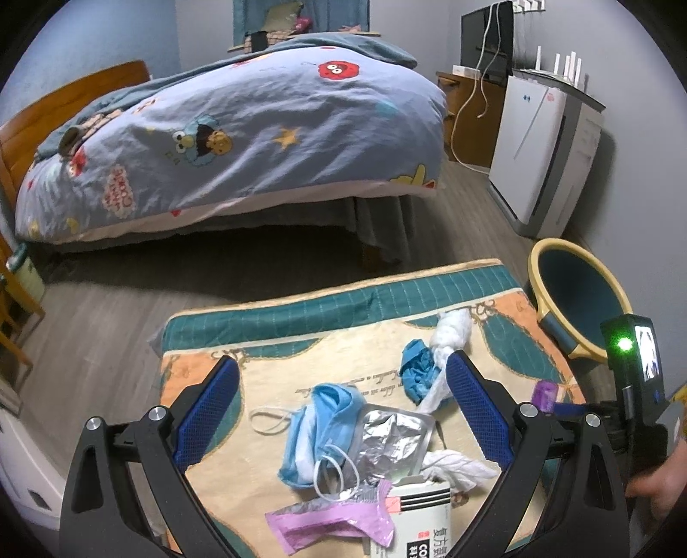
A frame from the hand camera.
the patterned mat at 266,464 camera range: 20 cm
the blue glove at 416,369 depth from viewpoint: 25 cm
the blue cartoon duvet at 241,133 vs point 484,212 farther: Point 484,212
distance from camera to point 234,263: 72 cm
camera proximity the white air purifier at 540,150 vs the wooden cabinet at 472,125: The white air purifier
farther from viewpoint point 165,171 vs the blue face mask at 320,434: Point 165,171
